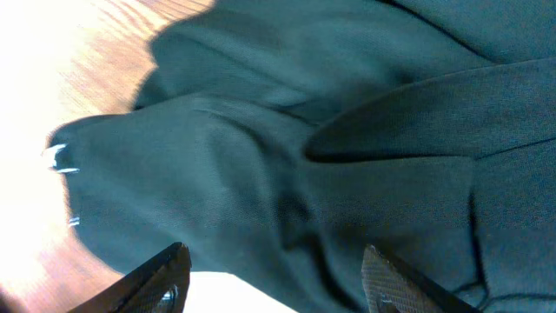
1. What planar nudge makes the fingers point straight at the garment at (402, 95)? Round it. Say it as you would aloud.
right six centimetres / up four centimetres
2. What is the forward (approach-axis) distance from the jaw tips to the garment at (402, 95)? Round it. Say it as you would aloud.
six centimetres
